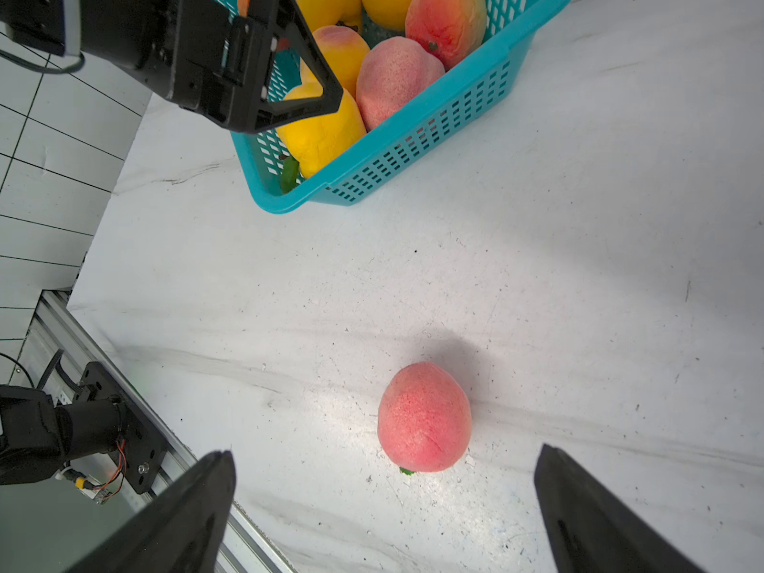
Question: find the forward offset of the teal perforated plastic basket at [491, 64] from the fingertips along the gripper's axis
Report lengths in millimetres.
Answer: 173 mm from the fingertips.

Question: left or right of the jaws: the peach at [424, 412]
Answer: Confirmed: right.

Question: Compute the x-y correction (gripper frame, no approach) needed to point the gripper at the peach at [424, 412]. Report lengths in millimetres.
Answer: Move the gripper 28 mm right and 85 mm down.

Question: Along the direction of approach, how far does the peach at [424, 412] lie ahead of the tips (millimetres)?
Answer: Around 101 mm forward.

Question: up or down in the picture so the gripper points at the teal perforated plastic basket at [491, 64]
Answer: Should be up.

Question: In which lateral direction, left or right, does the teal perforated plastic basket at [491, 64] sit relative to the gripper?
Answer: Right, I think.

